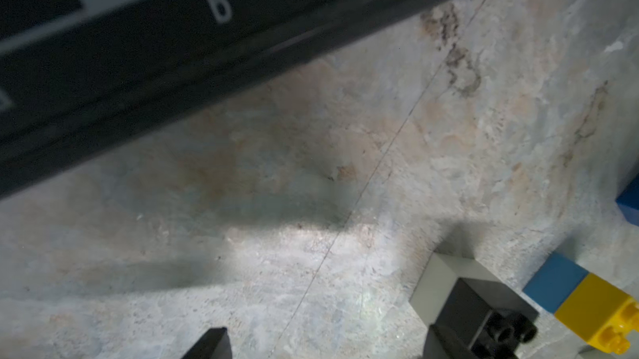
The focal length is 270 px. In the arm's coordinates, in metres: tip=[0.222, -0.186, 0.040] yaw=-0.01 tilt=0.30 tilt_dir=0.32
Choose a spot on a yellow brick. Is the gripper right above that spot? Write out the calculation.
Yellow brick: at (600, 311)
Spot straight below the gripper: (306, 278)
Error right in the picture: about 0.152 m
Error up in the picture: about -0.028 m
Picture right, in the arm's axes = (cos(yaw), sin(yaw)) = (cos(-0.01), sin(-0.01)) = (1.000, -0.010)
Picture up, in the arm's axes = (-sin(yaw), cos(yaw)) = (0.010, 1.000)
Move = error right * picture right + error up * picture up = 0.152 * (1.000, -0.010) + (-0.028) * (0.010, 1.000) = (0.152, -0.030) m
Target = tip + move = (0.222, -0.186) + (0.152, -0.030) = (0.374, -0.216) m
Length of the move = sqrt(0.152^2 + (-0.030)^2) = 0.155 m
Lined up (within 0.02 m)? 0.155 >= 0.02, so no
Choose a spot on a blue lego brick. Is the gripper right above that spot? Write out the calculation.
Blue lego brick: at (560, 275)
Spot straight below the gripper: (306, 278)
Error right in the picture: about 0.155 m
Error up in the picture: about -0.023 m
Picture right, in the arm's axes = (cos(yaw), sin(yaw)) = (cos(-0.01), sin(-0.01)) = (1.000, -0.010)
Picture up, in the arm's axes = (-sin(yaw), cos(yaw)) = (0.010, 1.000)
Move = error right * picture right + error up * picture up = 0.155 * (1.000, -0.010) + (-0.023) * (0.010, 1.000) = (0.155, -0.025) m
Target = tip + move = (0.222, -0.186) + (0.155, -0.025) = (0.377, -0.211) m
Length of the move = sqrt(0.155^2 + (-0.025)^2) = 0.157 m
Lined up (within 0.02 m)? 0.157 >= 0.02, so no
